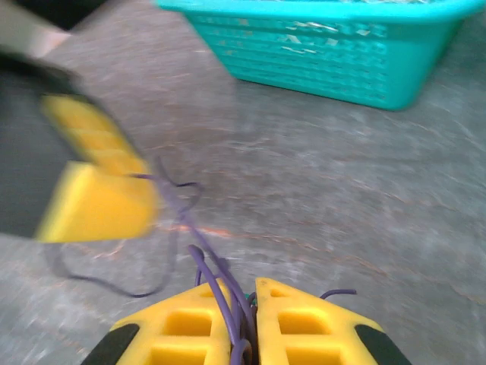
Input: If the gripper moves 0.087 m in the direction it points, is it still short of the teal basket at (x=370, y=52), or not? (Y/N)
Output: Y
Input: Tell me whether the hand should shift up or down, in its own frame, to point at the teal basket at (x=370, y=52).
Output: up
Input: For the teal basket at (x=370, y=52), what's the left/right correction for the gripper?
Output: 0.083 m to the right
